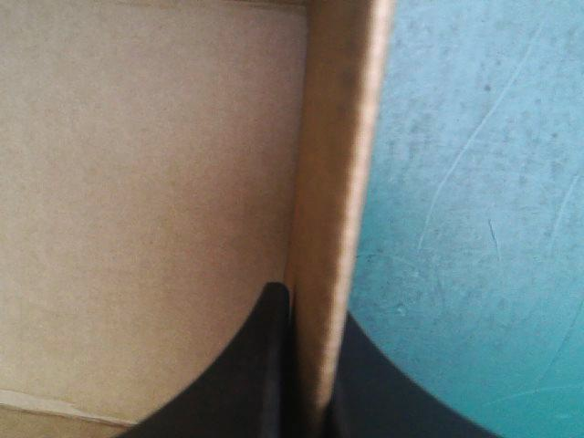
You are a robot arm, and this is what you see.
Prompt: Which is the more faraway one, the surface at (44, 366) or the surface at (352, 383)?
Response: the surface at (44, 366)

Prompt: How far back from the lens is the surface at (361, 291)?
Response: 7.3 inches

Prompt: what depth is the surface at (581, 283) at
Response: 7.1 inches

